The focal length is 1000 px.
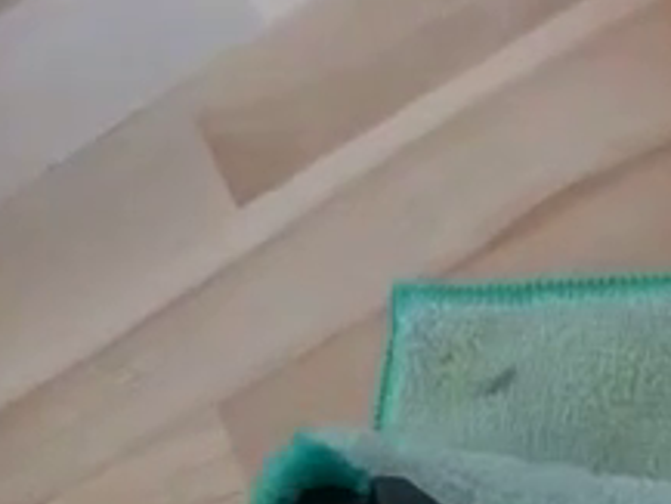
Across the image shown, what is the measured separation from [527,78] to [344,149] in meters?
0.05

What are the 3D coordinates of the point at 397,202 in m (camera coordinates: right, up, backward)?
(0.014, 0.011, -0.247)

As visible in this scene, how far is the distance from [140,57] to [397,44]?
78mm

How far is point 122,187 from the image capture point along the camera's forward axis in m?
0.28

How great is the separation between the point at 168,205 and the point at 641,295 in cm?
12.5

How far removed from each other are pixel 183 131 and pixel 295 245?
0.05 m

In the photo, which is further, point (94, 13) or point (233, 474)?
point (94, 13)

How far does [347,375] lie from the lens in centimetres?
23.2

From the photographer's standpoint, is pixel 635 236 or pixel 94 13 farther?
pixel 94 13

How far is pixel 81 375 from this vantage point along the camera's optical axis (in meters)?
0.26

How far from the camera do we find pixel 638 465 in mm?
195

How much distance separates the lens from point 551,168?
238 millimetres

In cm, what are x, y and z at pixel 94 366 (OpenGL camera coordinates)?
(-6.3, -3.0, -25.6)

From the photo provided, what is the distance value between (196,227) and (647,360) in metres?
0.12

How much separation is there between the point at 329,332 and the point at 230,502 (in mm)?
46

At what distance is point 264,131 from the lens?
27.0 centimetres

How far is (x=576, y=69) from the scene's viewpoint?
247 millimetres

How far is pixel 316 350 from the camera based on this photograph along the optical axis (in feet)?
0.78

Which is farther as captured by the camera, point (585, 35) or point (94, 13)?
point (94, 13)

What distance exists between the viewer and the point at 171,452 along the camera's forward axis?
23.8 centimetres

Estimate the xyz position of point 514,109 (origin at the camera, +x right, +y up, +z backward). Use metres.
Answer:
(0.042, 0.033, -0.248)
